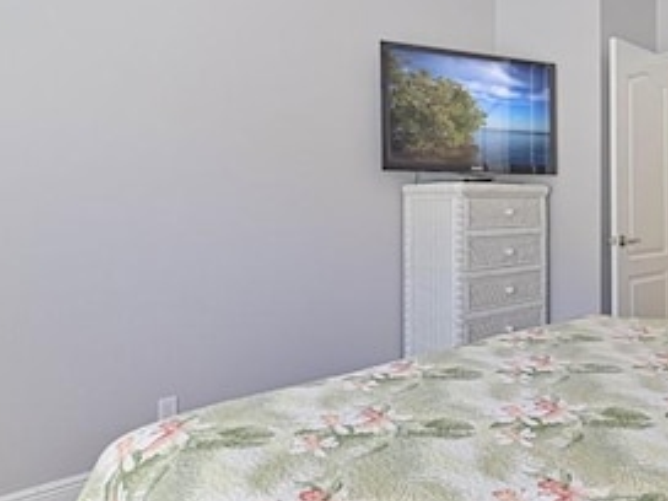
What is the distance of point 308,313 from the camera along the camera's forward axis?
10.4 ft

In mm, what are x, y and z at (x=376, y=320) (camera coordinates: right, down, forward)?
(263, 368, 3417)

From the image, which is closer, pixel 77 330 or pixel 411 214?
pixel 77 330

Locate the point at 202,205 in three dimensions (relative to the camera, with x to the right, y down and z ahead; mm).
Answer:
(-505, -193, 2867)

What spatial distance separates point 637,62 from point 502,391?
2820mm

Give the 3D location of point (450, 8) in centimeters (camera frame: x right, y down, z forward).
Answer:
(71, -142, 367)

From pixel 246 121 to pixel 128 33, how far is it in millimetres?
562

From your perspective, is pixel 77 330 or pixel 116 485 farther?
pixel 77 330

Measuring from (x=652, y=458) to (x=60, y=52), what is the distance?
2383 mm

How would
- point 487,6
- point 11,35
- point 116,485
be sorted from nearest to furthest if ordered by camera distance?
1. point 116,485
2. point 11,35
3. point 487,6

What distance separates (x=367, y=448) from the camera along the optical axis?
1.13 meters

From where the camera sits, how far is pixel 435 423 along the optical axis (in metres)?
1.22

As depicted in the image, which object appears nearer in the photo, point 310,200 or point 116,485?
point 116,485

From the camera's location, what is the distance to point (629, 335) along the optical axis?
1.86m

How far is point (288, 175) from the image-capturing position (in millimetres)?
3099

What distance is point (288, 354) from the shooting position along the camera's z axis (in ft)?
10.3

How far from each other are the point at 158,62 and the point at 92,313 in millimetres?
1002

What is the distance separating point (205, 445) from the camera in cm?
119

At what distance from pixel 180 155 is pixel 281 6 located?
2.82ft

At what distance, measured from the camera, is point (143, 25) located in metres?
2.70

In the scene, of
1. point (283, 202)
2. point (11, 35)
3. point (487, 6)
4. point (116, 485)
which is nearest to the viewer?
point (116, 485)

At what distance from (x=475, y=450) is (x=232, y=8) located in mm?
2384

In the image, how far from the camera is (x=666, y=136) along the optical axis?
143 inches
